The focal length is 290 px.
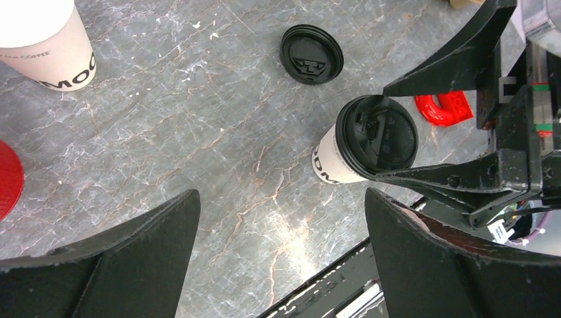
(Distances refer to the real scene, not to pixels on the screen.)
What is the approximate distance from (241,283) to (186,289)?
0.06 metres

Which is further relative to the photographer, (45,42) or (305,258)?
(305,258)

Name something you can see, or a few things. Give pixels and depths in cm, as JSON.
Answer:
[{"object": "black-lidded takeout coffee", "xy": [331, 159], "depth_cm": 30.7}]

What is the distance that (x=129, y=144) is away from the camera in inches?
12.48

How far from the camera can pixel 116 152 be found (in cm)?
31.1

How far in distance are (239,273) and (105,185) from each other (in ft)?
0.58

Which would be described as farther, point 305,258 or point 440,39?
point 440,39

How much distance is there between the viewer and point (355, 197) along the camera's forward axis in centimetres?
39.1

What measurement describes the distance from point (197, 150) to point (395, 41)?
0.36 meters

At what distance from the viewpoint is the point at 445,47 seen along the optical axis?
0.739 ft

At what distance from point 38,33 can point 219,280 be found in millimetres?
277

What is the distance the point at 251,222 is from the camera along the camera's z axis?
13.45 inches

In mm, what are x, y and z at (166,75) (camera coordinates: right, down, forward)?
(-143, -102, 343)

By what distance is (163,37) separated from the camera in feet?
1.15

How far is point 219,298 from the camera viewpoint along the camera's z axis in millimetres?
316

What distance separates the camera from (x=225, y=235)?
33.1 cm

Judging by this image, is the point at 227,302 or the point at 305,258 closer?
the point at 227,302

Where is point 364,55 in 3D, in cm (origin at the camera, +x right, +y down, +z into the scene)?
(12.3, -16.2, 44.2)
